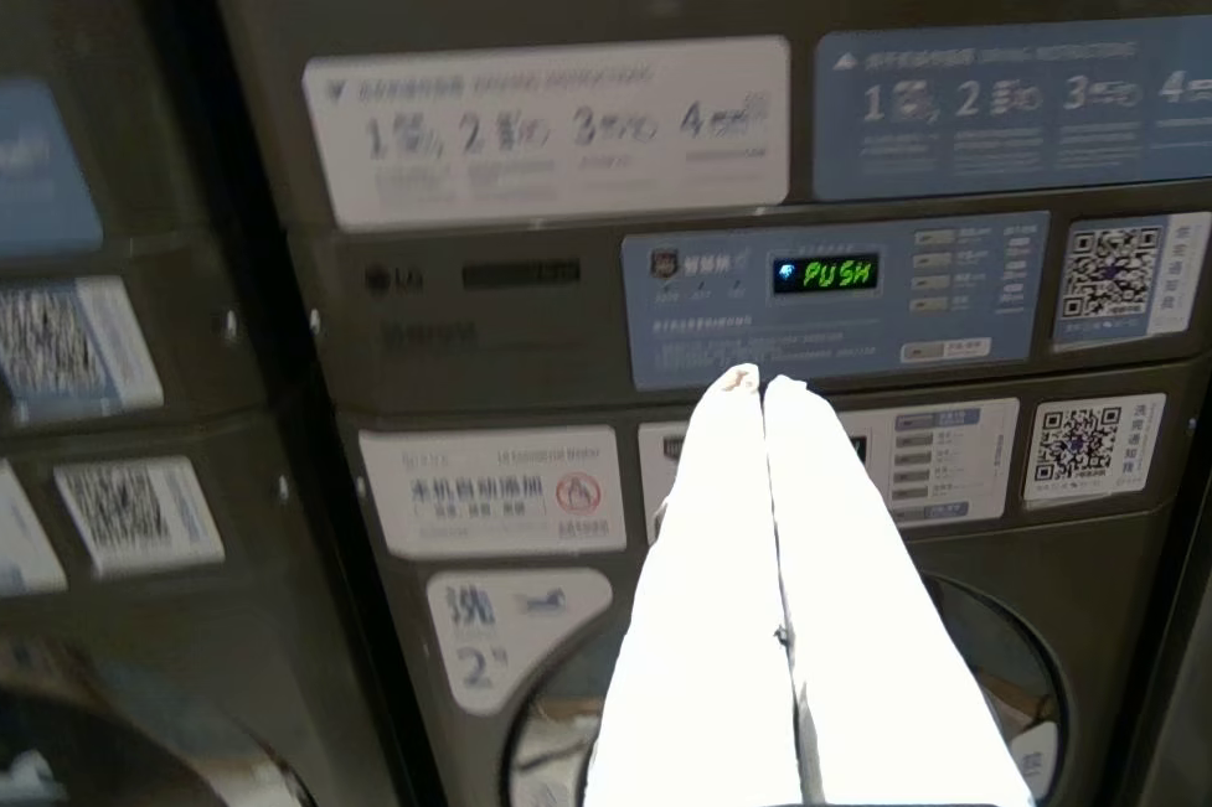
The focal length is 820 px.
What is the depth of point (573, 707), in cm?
71.5
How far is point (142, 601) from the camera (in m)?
0.64
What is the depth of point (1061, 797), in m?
0.81
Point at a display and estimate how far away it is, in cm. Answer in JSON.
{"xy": [804, 274], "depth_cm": 52.9}
